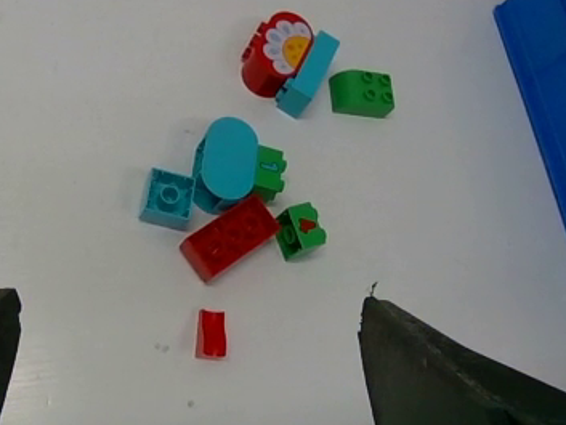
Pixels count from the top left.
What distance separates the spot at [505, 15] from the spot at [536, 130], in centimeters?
A straight line from the spot at [505, 15] to the spot at [536, 130] would be 11.6 centimeters long.

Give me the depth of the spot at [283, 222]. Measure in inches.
The spot at [283, 222] sits 18.0 inches from the camera.

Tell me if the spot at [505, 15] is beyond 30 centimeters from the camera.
yes

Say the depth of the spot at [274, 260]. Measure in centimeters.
The spot at [274, 260] lies at roughly 45.5 centimeters from the camera.

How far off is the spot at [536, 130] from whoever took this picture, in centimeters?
From the viewpoint of this photo, the spot at [536, 130] is 60.2 centimeters away.

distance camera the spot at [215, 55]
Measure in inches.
The distance between the lens and the spot at [215, 55] is 19.5 inches.

